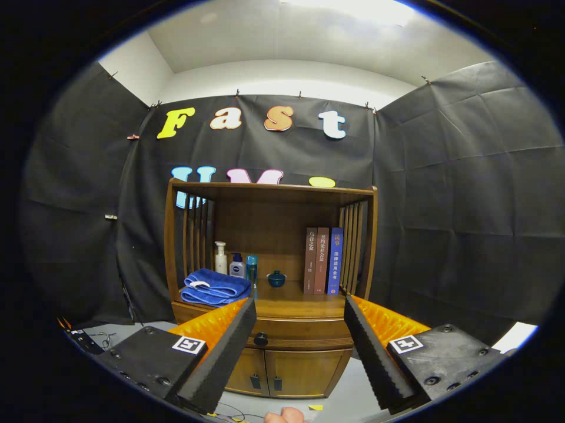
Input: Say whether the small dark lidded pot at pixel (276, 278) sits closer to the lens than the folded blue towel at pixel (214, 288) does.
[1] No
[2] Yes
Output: 1
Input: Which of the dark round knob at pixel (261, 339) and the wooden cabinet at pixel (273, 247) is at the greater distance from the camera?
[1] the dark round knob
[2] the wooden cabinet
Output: 2
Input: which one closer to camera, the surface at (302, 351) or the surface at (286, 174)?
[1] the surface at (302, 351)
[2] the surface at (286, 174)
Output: 1
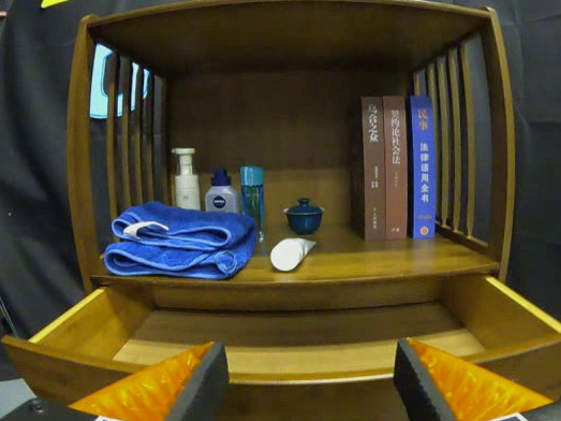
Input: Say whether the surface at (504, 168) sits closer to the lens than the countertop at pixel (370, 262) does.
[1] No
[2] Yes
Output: 2
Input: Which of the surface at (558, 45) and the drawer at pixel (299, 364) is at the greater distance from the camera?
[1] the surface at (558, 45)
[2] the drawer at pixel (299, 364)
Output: 1
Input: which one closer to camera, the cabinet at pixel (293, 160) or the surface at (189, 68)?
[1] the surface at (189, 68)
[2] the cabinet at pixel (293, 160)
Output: 1
